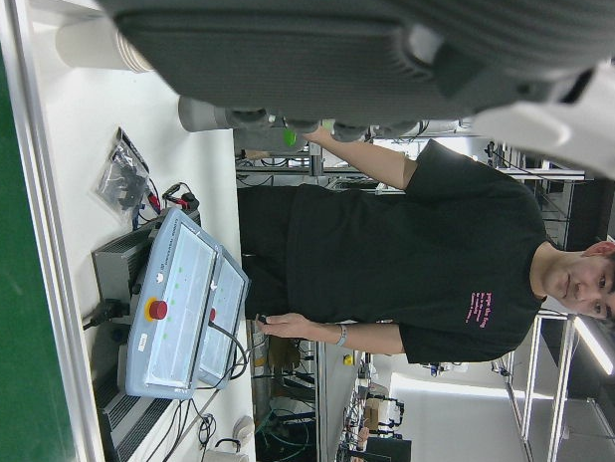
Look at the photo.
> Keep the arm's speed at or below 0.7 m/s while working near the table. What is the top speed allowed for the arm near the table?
0.7 m/s
> The person seen at (412,263) — depth? Report lengths in cm. Leave out the unit.
108.2
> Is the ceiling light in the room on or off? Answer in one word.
On
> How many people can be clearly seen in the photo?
One person can be clearly seen.
> Could you figure out which of pixel (543,14) and pixel (468,262) is farther away?
pixel (468,262)
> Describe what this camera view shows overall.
The view is turned on its side and shows a workshop or lab with a white table in front. On the table are a blue-grey box with a red button, some cables and a clear bag of dark parts. Someone in a black T-shirt stands behind it, and metal frames and other equipment are in the background.
